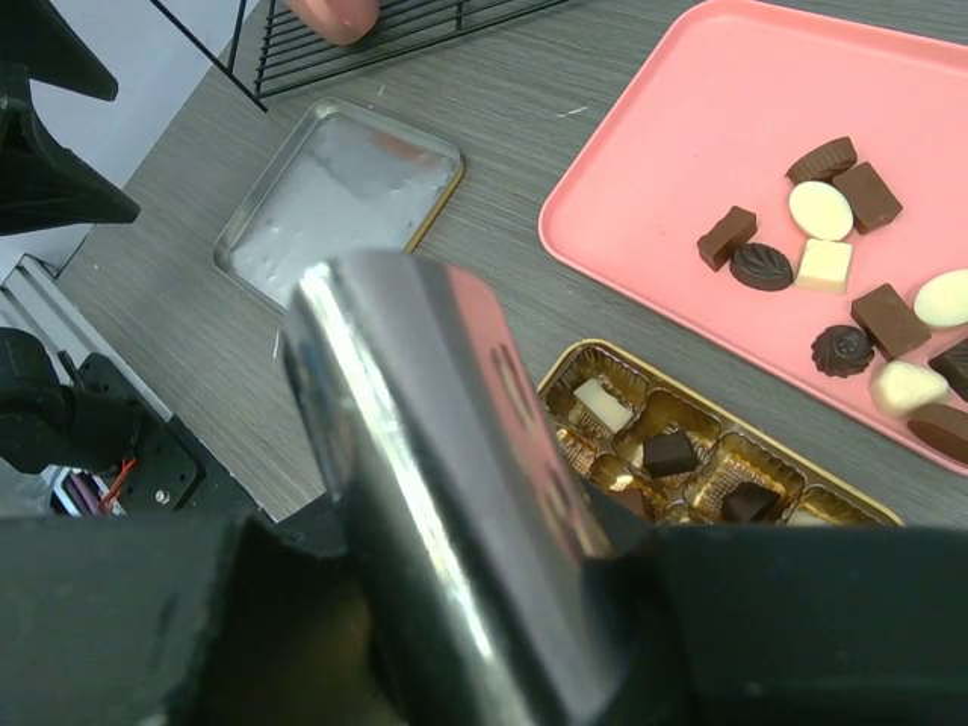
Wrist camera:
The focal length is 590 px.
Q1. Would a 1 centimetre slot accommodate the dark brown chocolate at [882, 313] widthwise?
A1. no

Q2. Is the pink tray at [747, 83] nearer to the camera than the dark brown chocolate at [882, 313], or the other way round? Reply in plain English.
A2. Checking the dark brown chocolate at [882, 313] against the pink tray at [747, 83], the one with less depth is the dark brown chocolate.

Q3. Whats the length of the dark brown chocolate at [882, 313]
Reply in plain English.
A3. The actual length of the dark brown chocolate at [882, 313] is close to 3.6 centimetres.

